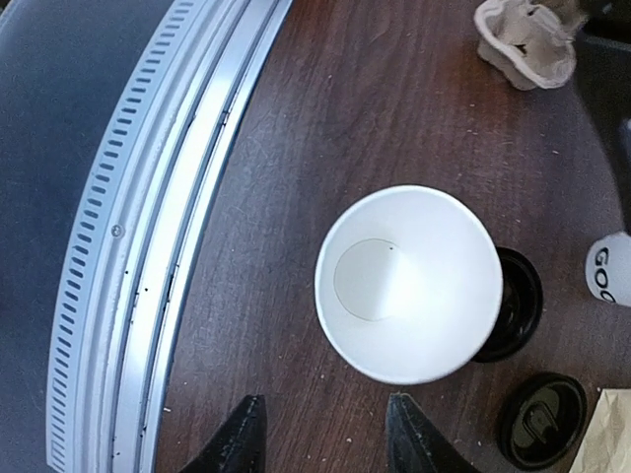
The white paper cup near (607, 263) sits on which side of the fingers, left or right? right
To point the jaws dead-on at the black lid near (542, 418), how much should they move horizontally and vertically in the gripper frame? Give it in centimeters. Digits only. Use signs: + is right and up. [19.4, -14.9]
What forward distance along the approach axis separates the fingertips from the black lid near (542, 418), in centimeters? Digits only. 7.3
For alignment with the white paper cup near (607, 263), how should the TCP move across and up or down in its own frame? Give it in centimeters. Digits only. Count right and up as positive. [25.2, -2.5]
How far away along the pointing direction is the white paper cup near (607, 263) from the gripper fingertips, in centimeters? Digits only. 12.8
